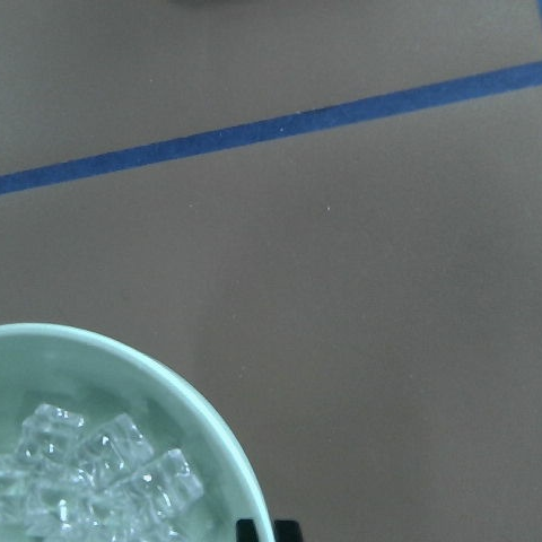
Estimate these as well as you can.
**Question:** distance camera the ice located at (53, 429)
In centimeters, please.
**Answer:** roughly 19.9 cm

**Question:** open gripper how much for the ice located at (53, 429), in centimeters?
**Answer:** roughly 2.1 cm

